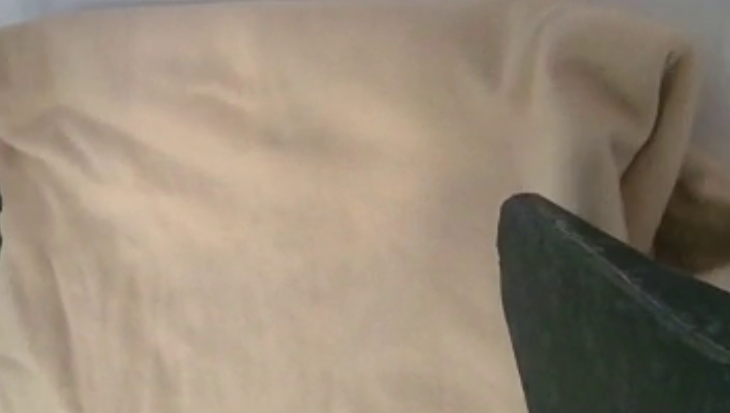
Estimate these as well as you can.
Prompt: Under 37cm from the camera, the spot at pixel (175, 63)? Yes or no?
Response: yes

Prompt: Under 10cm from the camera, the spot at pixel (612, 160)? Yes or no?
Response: no

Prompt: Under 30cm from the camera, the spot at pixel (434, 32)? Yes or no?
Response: yes

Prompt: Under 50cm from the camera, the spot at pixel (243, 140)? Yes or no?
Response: yes

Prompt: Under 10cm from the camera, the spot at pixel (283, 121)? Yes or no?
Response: no

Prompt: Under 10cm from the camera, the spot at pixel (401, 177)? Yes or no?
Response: no

